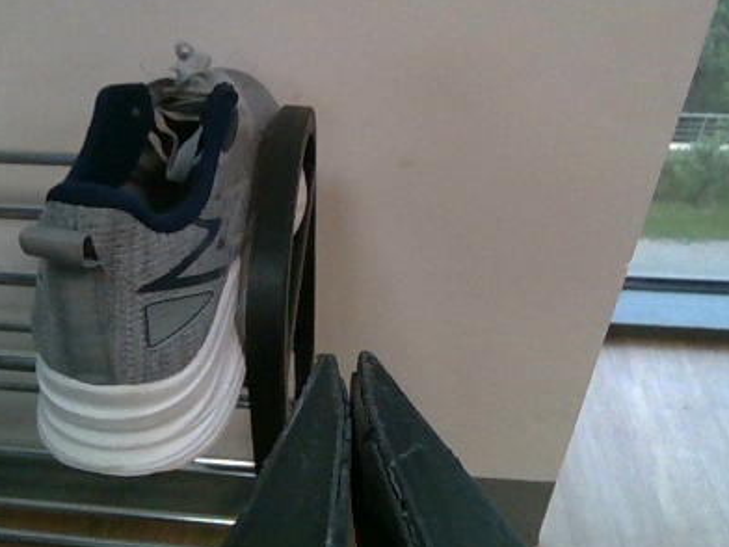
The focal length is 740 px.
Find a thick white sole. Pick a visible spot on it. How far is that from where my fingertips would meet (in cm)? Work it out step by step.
Where the fingertips would meet: at (346, 375), depth ≈ 10.0 cm
Thick white sole: at (108, 428), depth ≈ 27.6 cm
Ahead = object depth - fingertip depth = 27.6 - 10.0 = 17.6 cm
Right of the fingertips ≈ -7.5 cm
Down from the fingertips ≈ 5.9 cm
Straight-line distance = √(ahead² + right² + down²) = √(17.6² + (-7.5)² + 5.9²) = 20.0 cm
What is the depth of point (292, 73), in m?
0.49
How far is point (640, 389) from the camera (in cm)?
101.1
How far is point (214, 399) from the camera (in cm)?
30.3
